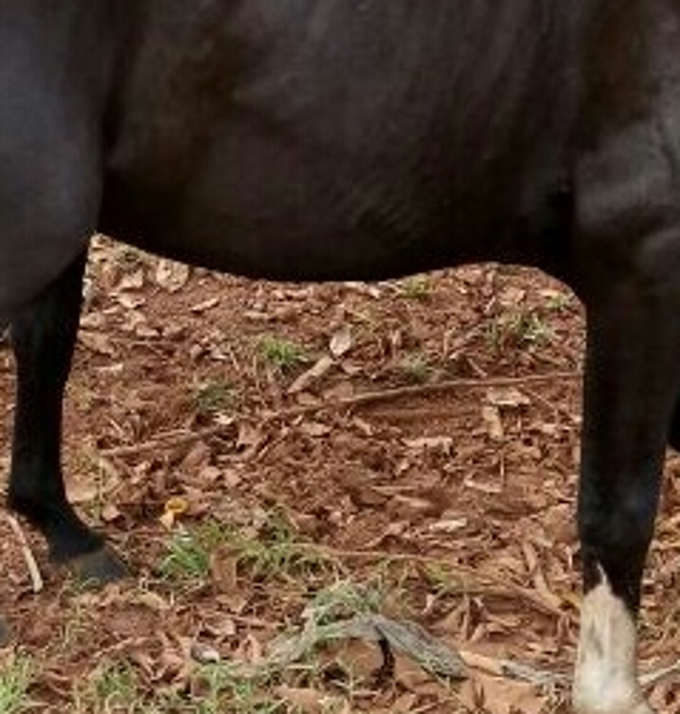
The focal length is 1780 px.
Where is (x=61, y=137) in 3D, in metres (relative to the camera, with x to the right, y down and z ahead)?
(-0.40, -0.32, 2.63)

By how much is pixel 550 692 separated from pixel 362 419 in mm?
1349

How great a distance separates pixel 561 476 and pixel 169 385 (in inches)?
44.3

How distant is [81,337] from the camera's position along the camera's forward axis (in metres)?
5.19

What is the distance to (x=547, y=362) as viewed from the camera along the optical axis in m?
5.09

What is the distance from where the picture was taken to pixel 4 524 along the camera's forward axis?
14.0 feet

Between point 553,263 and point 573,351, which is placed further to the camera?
point 573,351

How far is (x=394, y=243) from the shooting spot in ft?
10.1

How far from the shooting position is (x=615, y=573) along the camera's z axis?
3.34 m

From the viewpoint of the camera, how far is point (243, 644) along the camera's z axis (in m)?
3.77

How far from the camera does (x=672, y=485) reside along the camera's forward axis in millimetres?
4474

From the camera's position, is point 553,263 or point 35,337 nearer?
point 553,263

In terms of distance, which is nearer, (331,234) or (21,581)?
(331,234)

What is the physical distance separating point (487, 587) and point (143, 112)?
1.65 meters

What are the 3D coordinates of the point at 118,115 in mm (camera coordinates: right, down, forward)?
(-336, -369, 2750)

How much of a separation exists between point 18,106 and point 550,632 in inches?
72.9

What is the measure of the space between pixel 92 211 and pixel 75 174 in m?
0.08

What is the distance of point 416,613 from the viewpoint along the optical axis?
3911 millimetres

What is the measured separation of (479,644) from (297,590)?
0.44 m

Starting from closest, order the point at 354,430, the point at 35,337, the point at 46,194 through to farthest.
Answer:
the point at 46,194, the point at 35,337, the point at 354,430

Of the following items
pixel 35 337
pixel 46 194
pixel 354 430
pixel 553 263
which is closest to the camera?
pixel 46 194

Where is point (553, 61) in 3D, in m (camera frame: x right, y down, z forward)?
(0.36, -0.50, 2.98)

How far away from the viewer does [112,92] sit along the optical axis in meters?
2.72
